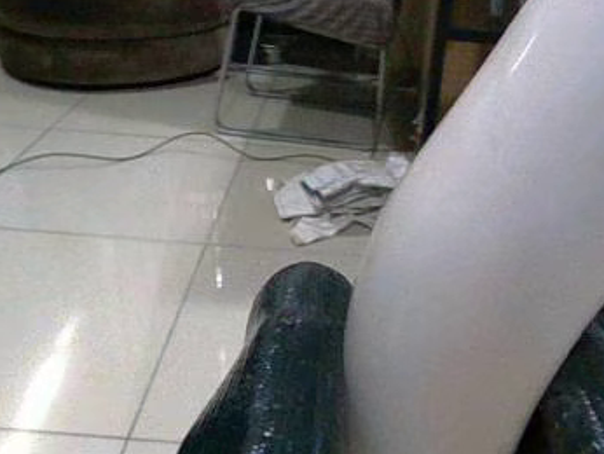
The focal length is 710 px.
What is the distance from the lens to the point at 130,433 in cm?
98.3

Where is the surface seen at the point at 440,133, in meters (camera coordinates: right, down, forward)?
(0.014, -0.009, 0.070)

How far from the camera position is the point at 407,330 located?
0.066 m

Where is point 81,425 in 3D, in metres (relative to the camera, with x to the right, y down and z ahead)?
(-0.305, 0.276, 0.994)

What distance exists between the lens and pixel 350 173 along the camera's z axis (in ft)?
4.897

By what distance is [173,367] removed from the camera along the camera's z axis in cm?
110.0

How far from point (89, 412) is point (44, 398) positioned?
0.246 ft

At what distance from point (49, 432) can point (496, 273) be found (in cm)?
103.0

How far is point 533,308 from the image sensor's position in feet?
0.201

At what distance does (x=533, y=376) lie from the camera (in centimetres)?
6.3

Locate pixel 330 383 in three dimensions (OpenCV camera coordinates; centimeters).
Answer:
(0.3, 1.6, 7.0)

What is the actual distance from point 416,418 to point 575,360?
0.017 meters

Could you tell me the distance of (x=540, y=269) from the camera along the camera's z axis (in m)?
0.060

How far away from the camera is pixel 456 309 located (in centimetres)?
6.2

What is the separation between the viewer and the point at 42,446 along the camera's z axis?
96.3 cm

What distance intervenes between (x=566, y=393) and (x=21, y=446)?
40.33 inches
